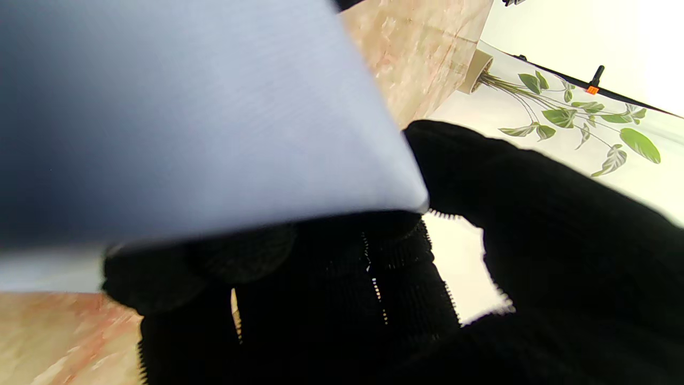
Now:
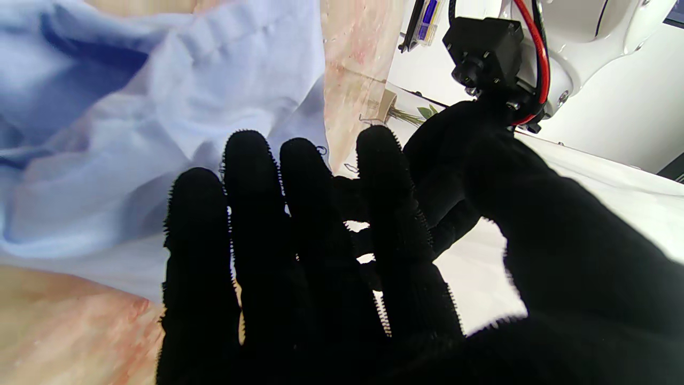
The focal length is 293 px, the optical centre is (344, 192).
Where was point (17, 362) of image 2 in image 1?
out of view
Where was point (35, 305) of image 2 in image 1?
out of view
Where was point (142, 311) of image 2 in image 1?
hidden
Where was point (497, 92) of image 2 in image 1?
out of view
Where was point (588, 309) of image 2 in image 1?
on the gripper
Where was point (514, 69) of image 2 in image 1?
out of view
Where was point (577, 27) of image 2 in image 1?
out of view
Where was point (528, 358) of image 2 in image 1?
on the gripper
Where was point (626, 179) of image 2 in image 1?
out of view
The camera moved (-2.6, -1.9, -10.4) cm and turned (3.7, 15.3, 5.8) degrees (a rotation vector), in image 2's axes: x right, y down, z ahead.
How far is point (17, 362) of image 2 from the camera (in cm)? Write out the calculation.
Match in image 1: out of view, so can't triangulate
Depth ≈ 16.6 cm
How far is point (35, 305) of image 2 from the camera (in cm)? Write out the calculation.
Match in image 1: out of view, so can't triangulate
Depth ≈ 16.5 cm
